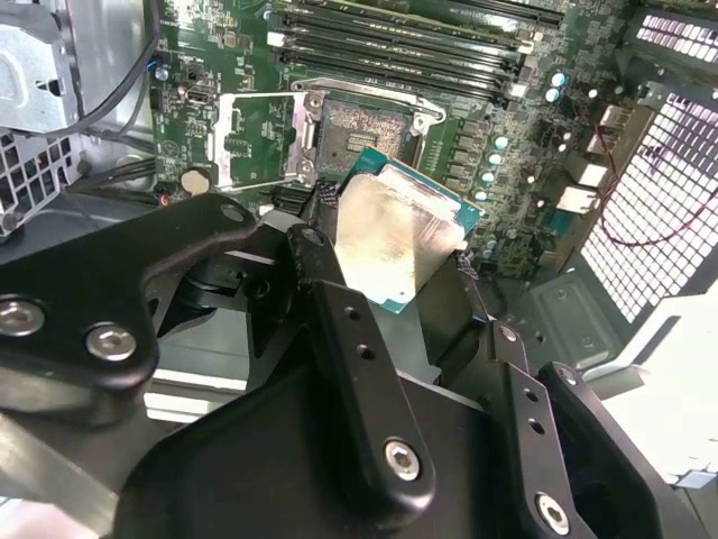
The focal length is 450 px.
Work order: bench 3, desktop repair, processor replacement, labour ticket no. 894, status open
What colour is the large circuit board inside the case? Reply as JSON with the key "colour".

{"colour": "green"}

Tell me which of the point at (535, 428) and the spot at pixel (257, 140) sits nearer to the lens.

The point at (535, 428)

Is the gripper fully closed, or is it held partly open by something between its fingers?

It is partly open, with an object held between its fingers.

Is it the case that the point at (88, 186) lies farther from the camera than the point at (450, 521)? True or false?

True

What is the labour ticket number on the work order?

The labour ticket number is 894.

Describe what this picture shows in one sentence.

A black robotic gripper holds a computer processor near the open socket of a motherboard inside a computer case.

